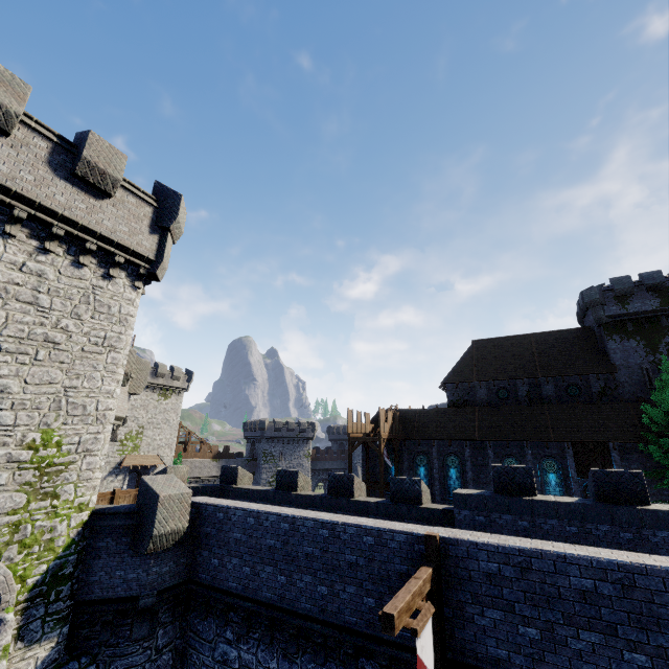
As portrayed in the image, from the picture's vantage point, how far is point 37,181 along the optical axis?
420 inches

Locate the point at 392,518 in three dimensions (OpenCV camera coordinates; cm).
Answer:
(231, 736, 1334)

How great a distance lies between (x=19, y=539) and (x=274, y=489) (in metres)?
9.56

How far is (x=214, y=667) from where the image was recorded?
11.5m

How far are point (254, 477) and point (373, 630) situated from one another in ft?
180

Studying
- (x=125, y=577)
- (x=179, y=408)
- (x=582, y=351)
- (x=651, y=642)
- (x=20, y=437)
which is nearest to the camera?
(x=651, y=642)

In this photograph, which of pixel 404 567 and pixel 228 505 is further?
pixel 228 505

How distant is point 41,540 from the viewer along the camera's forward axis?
9.90 meters

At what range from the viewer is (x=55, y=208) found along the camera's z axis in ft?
36.1

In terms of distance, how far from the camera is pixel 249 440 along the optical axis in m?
66.3

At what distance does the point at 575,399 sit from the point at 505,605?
29820 mm

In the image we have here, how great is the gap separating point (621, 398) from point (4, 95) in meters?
41.3

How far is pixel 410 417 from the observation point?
36.2 metres

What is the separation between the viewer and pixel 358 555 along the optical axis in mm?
9766

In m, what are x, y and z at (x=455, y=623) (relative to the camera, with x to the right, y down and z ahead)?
(2.98, 7.14, 8.26)

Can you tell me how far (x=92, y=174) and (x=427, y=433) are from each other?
32422 millimetres

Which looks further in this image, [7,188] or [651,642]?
[7,188]

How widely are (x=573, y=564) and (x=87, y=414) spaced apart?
14518mm

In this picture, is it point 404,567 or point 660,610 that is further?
point 404,567

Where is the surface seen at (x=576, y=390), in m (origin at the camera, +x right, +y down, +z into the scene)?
(22.87, 5.28, 31.61)

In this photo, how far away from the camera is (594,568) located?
7.35 metres

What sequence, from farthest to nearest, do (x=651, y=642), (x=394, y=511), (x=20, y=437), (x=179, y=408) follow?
(x=179, y=408) > (x=394, y=511) > (x=20, y=437) > (x=651, y=642)

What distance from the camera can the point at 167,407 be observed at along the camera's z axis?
1913 inches
